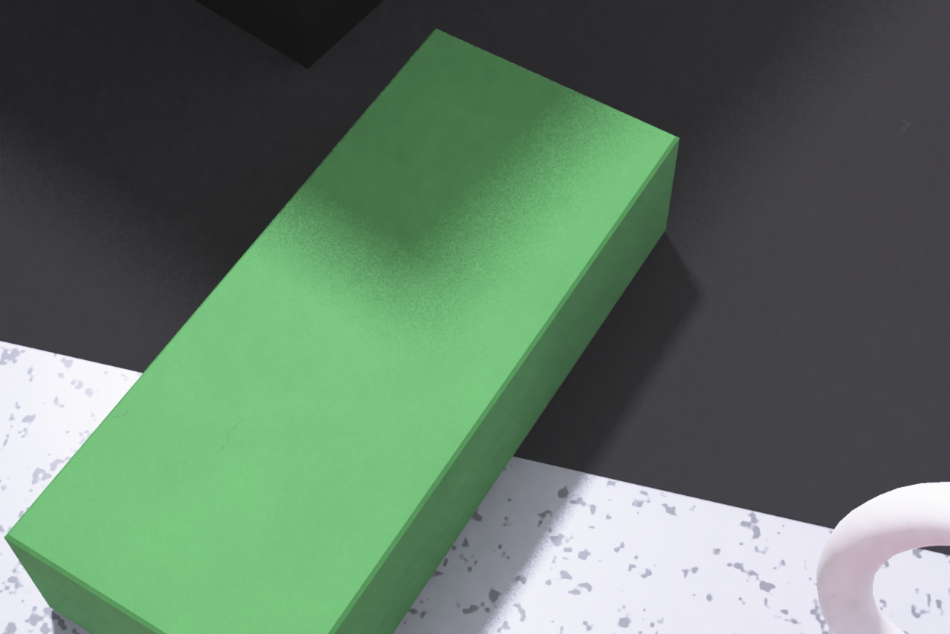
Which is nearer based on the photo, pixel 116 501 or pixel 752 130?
pixel 116 501

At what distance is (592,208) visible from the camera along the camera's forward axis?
0.34 metres

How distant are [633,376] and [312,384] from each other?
0.08 meters

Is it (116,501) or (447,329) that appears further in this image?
(447,329)

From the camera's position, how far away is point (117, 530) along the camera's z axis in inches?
11.61

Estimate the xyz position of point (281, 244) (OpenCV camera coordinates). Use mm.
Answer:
(-42, -16, 331)

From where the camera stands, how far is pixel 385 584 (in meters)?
0.30

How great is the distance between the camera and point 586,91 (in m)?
0.40

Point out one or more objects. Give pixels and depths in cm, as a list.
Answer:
- box (359, 364): 31.4 cm

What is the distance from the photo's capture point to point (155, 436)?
0.31 metres

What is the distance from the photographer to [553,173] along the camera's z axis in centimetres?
34.1

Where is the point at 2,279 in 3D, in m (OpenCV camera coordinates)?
(-0.116, -0.009, 0.372)

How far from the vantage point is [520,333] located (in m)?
0.32

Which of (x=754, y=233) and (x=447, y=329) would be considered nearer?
(x=447, y=329)

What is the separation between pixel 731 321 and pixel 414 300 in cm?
8.4

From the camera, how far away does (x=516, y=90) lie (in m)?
0.35

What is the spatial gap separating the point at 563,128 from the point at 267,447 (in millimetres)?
103

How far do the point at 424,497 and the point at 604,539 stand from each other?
5.4 cm
